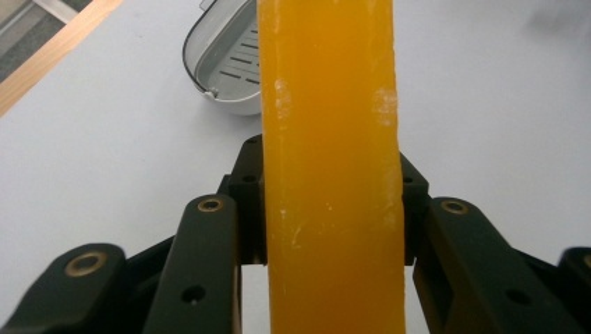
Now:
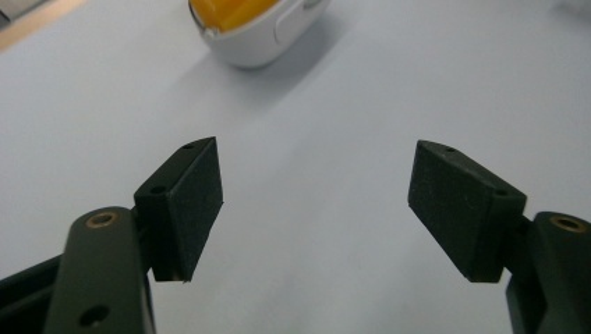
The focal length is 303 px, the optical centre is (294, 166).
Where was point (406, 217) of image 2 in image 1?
hidden
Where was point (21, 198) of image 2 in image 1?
hidden
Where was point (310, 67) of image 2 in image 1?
hidden
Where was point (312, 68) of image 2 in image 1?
hidden
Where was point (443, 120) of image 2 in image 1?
[429, 143]
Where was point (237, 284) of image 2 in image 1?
[260, 322]
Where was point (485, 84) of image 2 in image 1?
[466, 101]
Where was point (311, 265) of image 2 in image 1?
hidden
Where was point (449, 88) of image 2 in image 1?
[432, 109]
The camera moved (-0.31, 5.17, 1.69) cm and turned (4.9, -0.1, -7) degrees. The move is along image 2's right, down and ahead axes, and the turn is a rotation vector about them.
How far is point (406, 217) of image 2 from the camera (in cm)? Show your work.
Same point in image 1: hidden, so can't triangulate
Estimated depth ≈ 20.2 cm
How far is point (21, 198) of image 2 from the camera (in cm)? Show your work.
Same point in image 1: hidden, so can't triangulate
Estimated depth ≈ 21.9 cm
